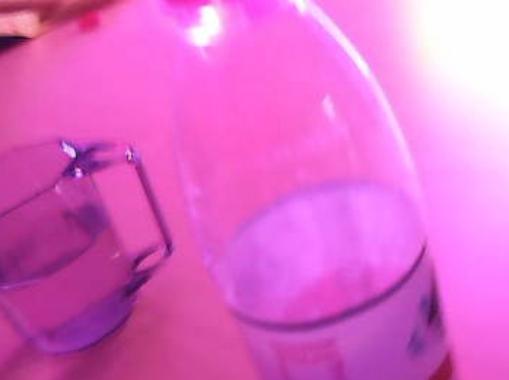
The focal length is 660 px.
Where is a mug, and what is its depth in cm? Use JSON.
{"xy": [45, 251], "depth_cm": 34.4}
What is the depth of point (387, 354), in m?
0.186
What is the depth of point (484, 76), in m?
0.545
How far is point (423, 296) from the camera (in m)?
0.189
